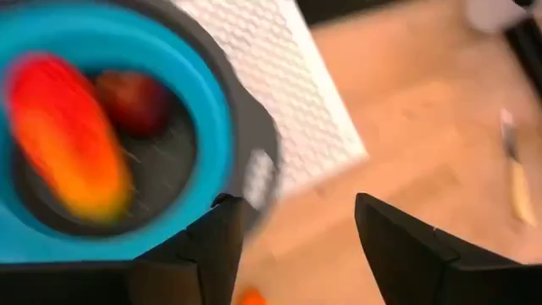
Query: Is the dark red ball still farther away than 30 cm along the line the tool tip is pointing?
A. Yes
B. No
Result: B
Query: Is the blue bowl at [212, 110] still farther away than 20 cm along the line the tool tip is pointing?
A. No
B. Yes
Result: A
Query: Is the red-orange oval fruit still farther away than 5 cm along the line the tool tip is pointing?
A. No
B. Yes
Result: B
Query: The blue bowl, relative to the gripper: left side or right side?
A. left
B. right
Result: A
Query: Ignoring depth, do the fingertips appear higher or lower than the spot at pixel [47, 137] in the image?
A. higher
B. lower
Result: B
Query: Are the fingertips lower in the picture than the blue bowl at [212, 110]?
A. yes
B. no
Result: A
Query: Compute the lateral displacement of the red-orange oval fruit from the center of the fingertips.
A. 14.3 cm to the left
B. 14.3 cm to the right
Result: A
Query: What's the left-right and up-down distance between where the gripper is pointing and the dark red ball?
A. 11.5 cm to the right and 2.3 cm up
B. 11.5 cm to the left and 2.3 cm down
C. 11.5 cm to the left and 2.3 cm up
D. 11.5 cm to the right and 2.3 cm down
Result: C
